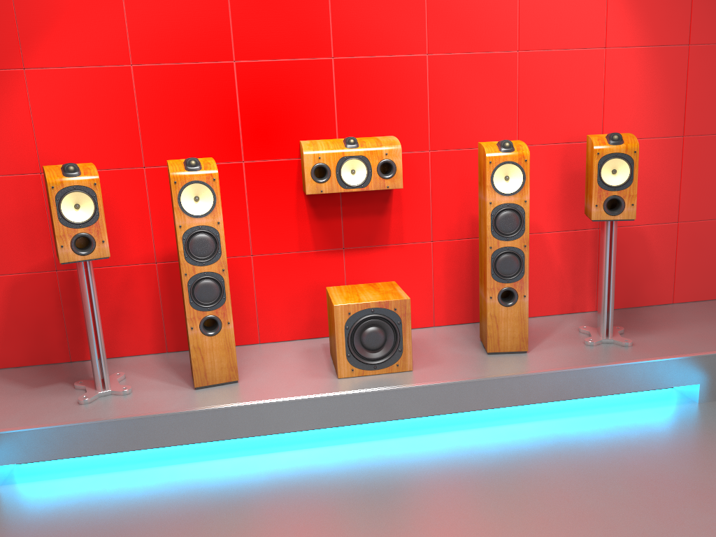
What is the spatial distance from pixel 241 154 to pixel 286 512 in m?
1.78

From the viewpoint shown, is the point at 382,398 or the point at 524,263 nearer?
the point at 382,398

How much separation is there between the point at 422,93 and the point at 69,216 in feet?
6.05

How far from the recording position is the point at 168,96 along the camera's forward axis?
3108 mm

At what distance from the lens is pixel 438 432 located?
9.41 feet

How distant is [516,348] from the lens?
3.10 meters

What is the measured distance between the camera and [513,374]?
9.33ft

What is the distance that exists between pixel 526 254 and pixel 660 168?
1221 mm

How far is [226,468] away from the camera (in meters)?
2.65

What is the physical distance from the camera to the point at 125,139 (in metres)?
3.12

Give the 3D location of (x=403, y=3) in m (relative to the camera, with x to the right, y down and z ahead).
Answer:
(0.23, -1.36, 3.18)

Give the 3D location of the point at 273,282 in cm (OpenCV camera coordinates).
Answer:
(-46, 7, 339)

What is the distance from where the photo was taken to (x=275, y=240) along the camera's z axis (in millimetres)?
3338

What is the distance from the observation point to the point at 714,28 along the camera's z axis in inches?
136

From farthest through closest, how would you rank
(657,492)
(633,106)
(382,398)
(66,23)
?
(633,106)
(66,23)
(382,398)
(657,492)

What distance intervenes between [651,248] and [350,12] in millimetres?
2204

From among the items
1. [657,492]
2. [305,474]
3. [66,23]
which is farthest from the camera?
[66,23]

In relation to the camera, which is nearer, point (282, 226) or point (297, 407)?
point (297, 407)

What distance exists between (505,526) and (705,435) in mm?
1153

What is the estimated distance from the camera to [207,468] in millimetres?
2663

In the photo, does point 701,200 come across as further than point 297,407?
Yes

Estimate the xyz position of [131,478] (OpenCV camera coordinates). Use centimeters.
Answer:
(-96, 88, 261)

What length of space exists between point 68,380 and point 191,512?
113 cm
